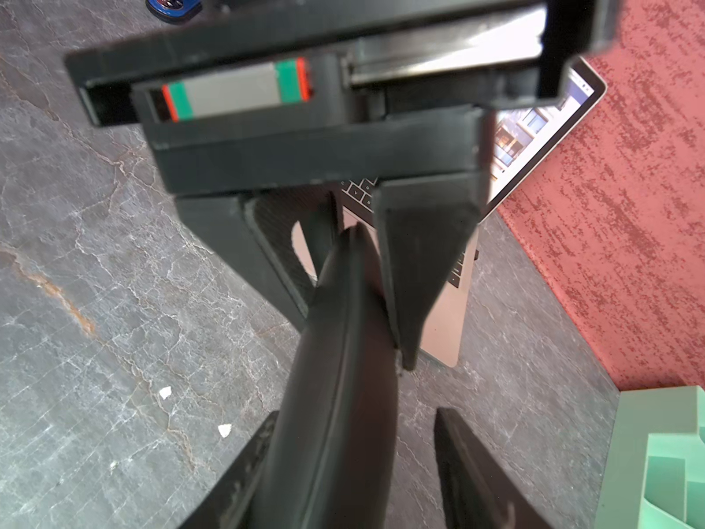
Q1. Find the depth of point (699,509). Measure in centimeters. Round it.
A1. about 32 cm

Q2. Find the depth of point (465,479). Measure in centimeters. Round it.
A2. about 8 cm

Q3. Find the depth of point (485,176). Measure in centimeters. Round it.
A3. about 5 cm

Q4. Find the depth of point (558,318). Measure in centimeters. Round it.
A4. about 45 cm

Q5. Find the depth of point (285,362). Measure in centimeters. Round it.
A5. about 26 cm

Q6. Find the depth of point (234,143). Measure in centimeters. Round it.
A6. about 6 cm

